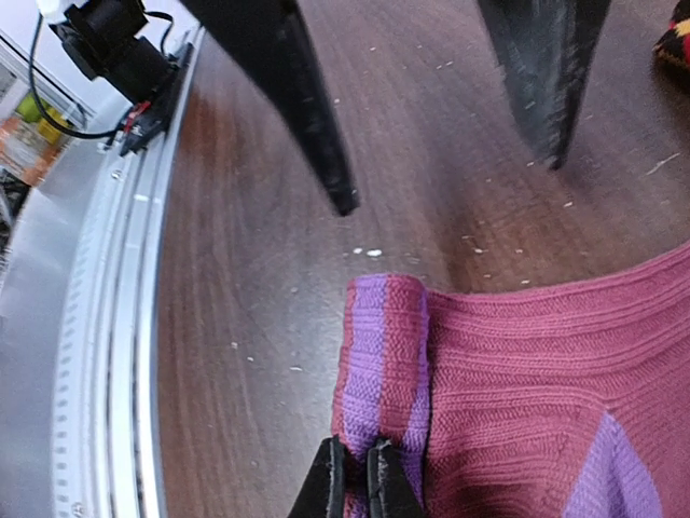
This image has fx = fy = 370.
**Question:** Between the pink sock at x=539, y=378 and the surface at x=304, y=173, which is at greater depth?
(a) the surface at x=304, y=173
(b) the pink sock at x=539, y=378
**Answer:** (a)

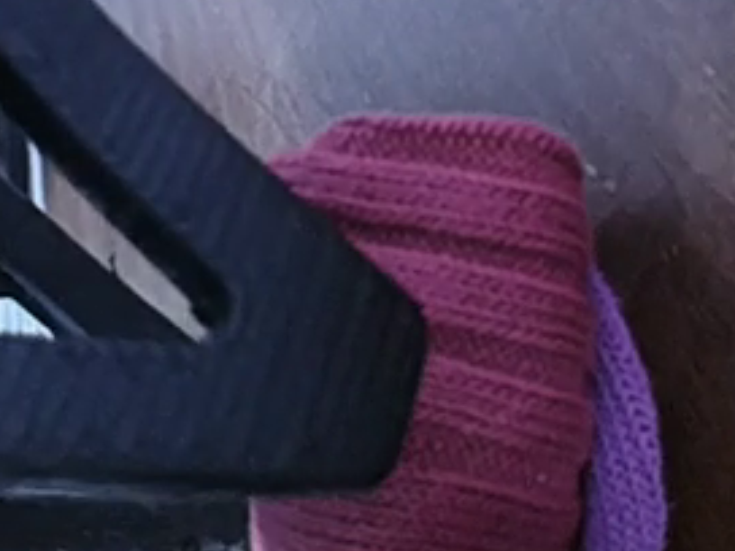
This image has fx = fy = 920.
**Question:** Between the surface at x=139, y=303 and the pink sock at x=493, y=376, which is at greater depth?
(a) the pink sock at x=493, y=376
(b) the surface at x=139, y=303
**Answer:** (b)

